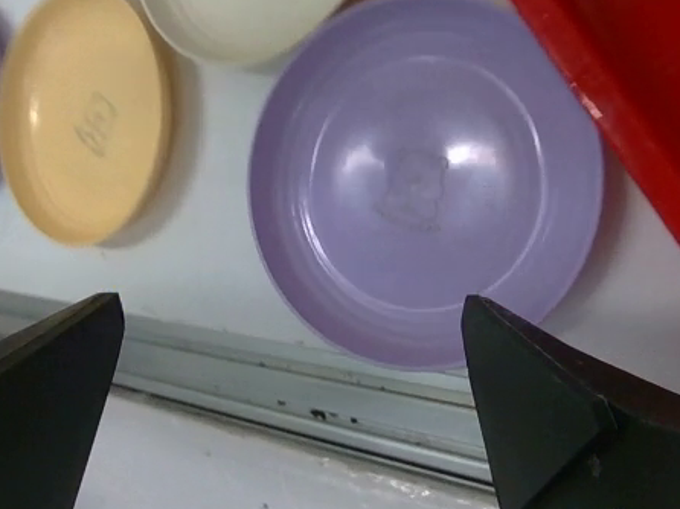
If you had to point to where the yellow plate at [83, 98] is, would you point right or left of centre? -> Left.
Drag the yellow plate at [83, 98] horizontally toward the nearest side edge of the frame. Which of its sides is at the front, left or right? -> Left.
